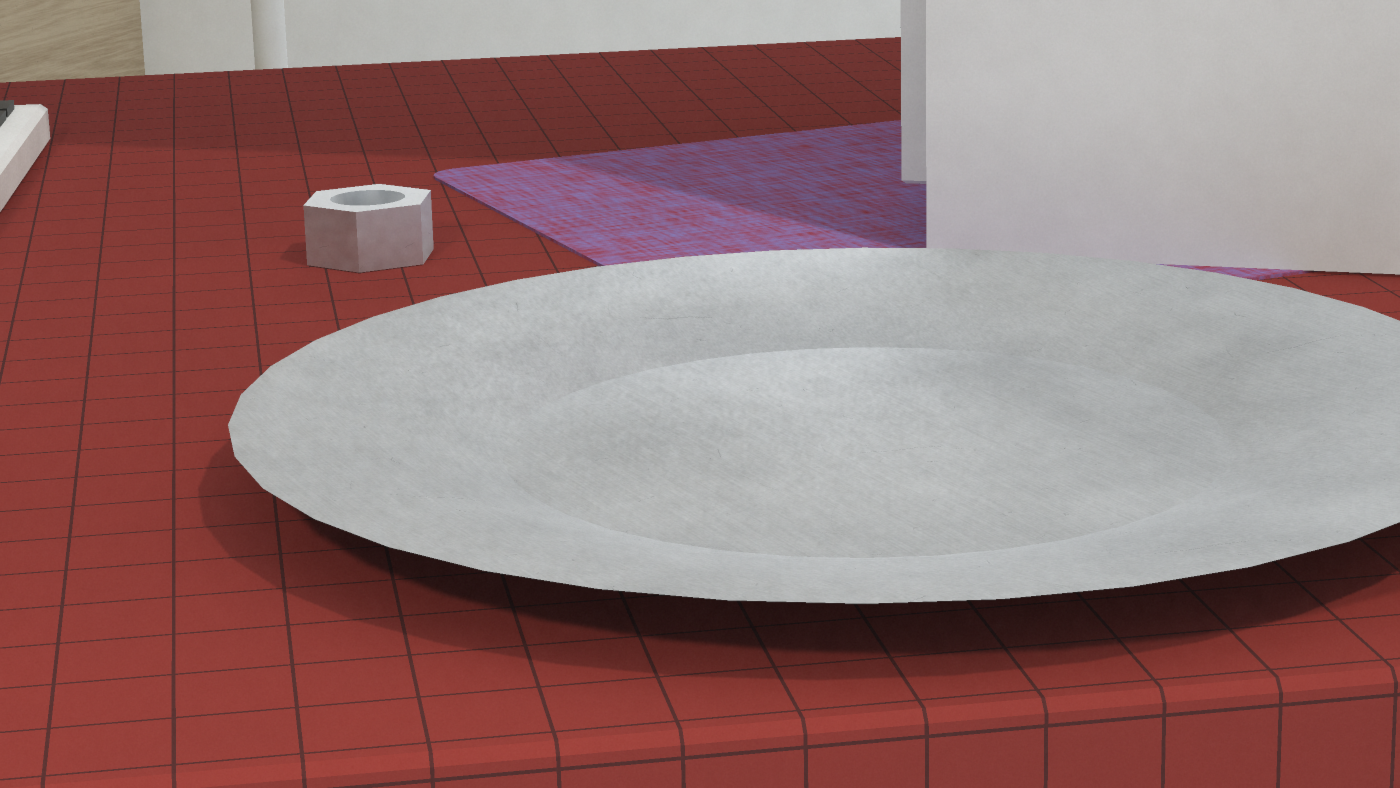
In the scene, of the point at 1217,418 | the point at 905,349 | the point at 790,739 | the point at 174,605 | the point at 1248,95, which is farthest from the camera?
the point at 1248,95

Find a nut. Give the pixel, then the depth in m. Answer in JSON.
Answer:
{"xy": [368, 228], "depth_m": 0.794}

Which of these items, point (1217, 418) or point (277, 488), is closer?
point (277, 488)

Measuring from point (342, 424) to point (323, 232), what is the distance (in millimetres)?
199

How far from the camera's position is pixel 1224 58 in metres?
0.762

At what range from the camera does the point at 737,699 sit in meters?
0.493

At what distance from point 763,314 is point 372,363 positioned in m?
0.102

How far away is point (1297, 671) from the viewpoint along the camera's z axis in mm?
499

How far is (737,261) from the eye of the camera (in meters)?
0.732

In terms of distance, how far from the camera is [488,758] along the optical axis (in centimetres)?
47.5

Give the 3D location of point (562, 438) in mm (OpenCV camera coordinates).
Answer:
(-29, 9, 625)

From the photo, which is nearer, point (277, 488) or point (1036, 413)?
point (277, 488)

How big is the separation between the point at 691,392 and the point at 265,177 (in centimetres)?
30.9

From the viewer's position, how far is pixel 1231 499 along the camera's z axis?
1.841 ft

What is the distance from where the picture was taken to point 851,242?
815mm

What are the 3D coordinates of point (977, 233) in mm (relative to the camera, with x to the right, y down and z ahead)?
(75, -43, 794)

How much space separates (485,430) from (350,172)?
0.321 metres

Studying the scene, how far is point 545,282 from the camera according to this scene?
0.715m
